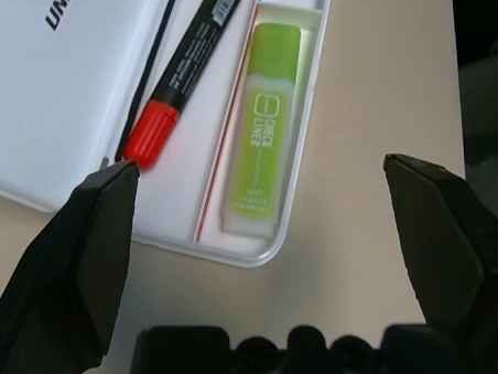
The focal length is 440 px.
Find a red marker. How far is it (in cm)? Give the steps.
Pixel: (157, 123)
Endpoints: (171, 58), (201, 74)
Size in pixels = sqrt((201 - 171)^2 + (74 - 58)^2) = 34 px
Physical size ≈ 1.7 cm
Depth = focal length * physical size / size in pixels = 440 * 1.7 / 34 = 22.0 cm
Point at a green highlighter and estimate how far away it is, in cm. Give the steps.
Pixel: (262, 143)
Endpoints: (237, 125), (289, 133)
Size in pixels = sqrt((289 - 237)^2 + (133 - 125)^2) = 53 px
Physical size ≈ 2.5 cm
Depth = focal length * physical size / size in pixels = 440 * 2.5 / 53 = 20.8 cm
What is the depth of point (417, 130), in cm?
22.4
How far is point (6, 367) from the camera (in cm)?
6.3
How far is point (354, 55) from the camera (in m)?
0.241
